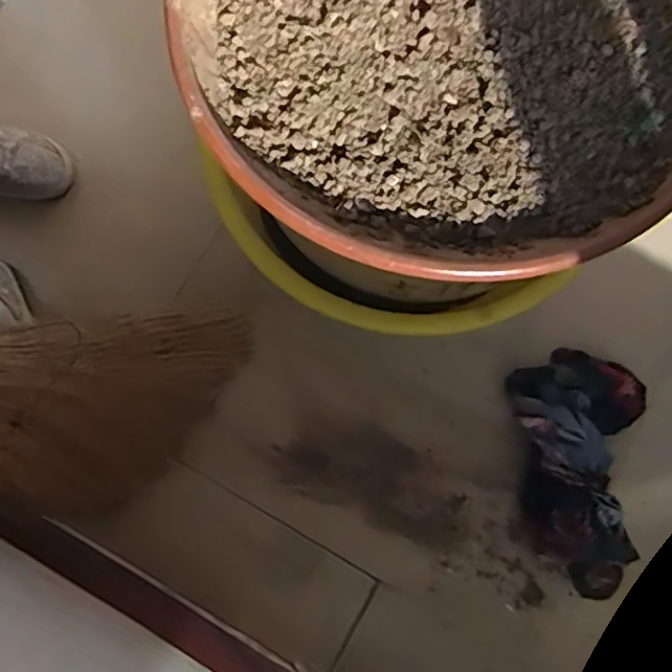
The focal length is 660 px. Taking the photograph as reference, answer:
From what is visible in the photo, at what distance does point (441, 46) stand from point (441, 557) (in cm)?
57.5

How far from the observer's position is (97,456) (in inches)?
28.03

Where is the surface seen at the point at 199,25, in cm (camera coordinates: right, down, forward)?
(-11.4, -25.8, 54.8)

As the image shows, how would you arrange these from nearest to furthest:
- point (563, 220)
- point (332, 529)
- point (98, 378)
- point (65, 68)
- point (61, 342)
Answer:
point (563, 220)
point (61, 342)
point (98, 378)
point (332, 529)
point (65, 68)

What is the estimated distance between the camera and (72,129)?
48.59 inches

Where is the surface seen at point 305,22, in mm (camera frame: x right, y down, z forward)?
(-26, -263, 552)

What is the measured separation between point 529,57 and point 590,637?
652mm

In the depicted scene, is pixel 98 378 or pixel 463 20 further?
pixel 98 378

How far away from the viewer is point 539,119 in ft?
1.745

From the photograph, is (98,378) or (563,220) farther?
(98,378)

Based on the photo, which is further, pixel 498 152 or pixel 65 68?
pixel 65 68

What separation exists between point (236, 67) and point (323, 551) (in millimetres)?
555

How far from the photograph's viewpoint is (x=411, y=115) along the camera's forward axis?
21.35 inches

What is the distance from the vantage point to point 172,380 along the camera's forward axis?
739 mm

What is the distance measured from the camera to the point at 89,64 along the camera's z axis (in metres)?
1.224

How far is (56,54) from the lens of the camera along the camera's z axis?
1210 mm

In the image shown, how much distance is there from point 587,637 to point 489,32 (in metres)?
0.677

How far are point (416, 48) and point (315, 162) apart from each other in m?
0.130

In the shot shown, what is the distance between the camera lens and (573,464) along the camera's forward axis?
2.573ft

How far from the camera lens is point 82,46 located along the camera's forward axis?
120.7cm

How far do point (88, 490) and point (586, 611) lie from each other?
0.602 m

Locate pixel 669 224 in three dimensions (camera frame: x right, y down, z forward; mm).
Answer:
(449, -150, 887)

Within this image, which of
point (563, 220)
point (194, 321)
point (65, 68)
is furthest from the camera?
point (65, 68)
